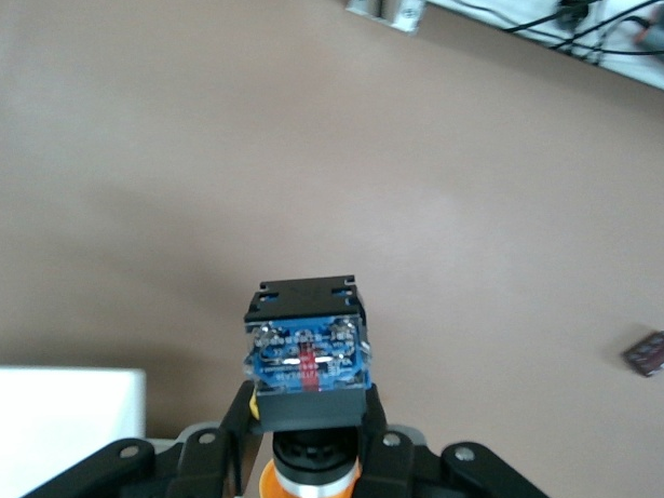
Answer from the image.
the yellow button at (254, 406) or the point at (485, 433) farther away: point at (485, 433)
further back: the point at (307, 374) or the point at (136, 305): point at (136, 305)
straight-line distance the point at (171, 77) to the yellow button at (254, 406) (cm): 48.3
